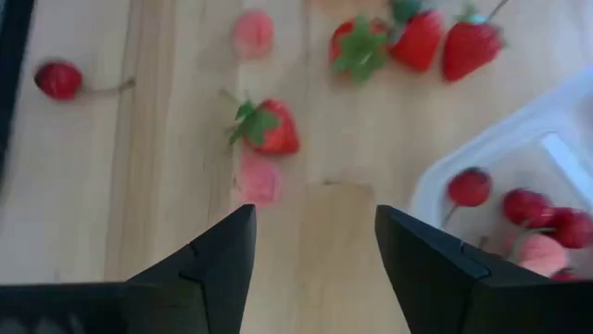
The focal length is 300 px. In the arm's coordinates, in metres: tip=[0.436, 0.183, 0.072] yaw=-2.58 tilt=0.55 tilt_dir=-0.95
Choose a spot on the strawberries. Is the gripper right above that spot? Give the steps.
Strawberries: at (269, 130)
Going straight down, the gripper lands at: (317, 221)
Error right in the picture ~ -0.027 m
Error up in the picture ~ 0.049 m
Picture right, in the arm's axes = (cos(yaw), sin(yaw)) = (cos(-2.58), sin(-2.58)) = (-0.846, -0.533)
Picture up, in the arm's axes = (-sin(yaw), cos(yaw)) = (0.533, -0.846)
Move = error right * picture right + error up * picture up = -0.027 * (-0.846, -0.533) + 0.049 * (0.533, -0.846) = (0.049, -0.027) m
Goal = tip + move = (0.436, 0.183) + (0.049, -0.027) = (0.485, 0.156) m
Length of the move = sqrt(0.049**2 + (-0.027)**2) = 0.056 m
Lined up (within 0.02 m)? 0.056 >= 0.02, so no
